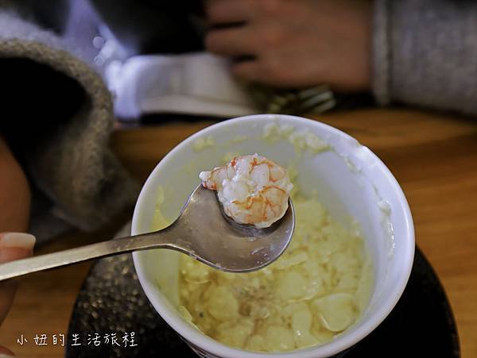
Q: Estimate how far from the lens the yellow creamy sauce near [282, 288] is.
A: Roughly 23.4 cm
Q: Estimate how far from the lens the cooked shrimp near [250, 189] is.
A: Roughly 21.3 cm
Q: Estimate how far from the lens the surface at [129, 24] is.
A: Roughly 31.9 cm
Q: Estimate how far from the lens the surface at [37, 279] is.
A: Roughly 25.2 cm
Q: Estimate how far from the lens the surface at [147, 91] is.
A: Roughly 31.6 cm
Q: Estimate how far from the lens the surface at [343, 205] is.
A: Roughly 24.5 cm
